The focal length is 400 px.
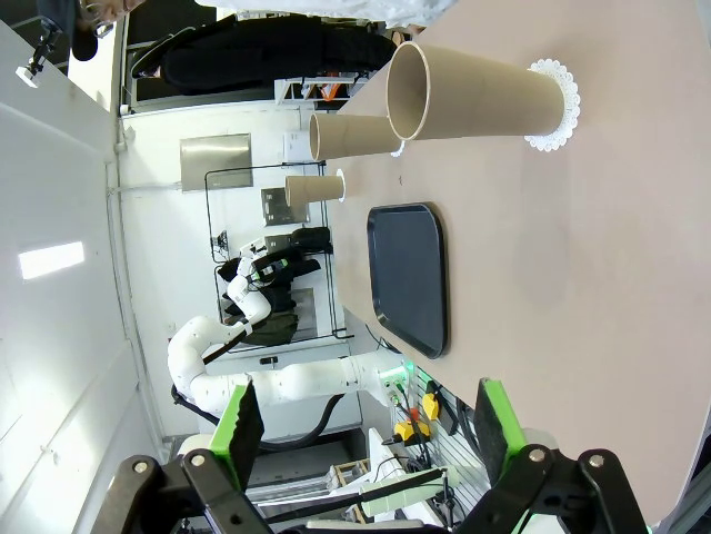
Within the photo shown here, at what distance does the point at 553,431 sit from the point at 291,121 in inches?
182.55

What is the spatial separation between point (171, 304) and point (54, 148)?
229.6 centimetres

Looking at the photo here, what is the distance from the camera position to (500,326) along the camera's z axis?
1.628 feet

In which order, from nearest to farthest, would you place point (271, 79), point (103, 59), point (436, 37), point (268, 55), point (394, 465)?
point (436, 37) → point (394, 465) → point (268, 55) → point (271, 79) → point (103, 59)

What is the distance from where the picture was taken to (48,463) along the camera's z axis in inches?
67.34

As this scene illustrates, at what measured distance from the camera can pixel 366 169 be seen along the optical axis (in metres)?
0.91

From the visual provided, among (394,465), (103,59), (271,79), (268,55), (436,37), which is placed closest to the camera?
(436,37)

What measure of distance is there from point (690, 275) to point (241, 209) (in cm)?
450.8

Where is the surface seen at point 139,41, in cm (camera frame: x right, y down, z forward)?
(-257.1, -282.6, 364.4)

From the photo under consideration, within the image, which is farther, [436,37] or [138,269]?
[138,269]

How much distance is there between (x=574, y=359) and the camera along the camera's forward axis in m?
0.37

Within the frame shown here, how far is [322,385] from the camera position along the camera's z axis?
3.716ft

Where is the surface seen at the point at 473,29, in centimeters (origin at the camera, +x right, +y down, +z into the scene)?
(14.9, -32.6, 43.5)

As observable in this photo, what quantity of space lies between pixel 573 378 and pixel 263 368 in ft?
14.46

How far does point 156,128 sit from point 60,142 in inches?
66.52

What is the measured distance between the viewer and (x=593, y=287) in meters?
0.34

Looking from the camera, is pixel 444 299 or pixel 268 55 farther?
pixel 268 55

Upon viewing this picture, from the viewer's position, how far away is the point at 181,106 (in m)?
4.06

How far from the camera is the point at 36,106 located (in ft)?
6.36

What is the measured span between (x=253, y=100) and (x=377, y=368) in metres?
4.14

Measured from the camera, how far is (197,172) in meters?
4.19

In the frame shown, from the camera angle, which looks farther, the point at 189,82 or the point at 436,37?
the point at 189,82

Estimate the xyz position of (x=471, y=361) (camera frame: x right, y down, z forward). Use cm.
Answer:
(16.8, 11.6, 57.5)
